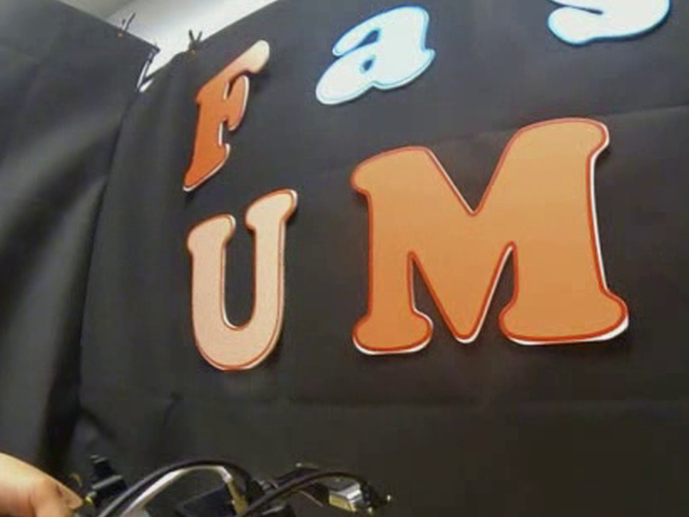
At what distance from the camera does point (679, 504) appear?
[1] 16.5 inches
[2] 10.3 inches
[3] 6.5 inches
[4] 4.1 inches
[1] 16.5 inches

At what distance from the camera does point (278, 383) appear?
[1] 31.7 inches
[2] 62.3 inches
[1] 31.7 inches

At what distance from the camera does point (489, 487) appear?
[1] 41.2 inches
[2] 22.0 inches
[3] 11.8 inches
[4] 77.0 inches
[2] 22.0 inches

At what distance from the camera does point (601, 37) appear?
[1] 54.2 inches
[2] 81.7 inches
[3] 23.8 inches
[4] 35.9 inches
[3] 23.8 inches

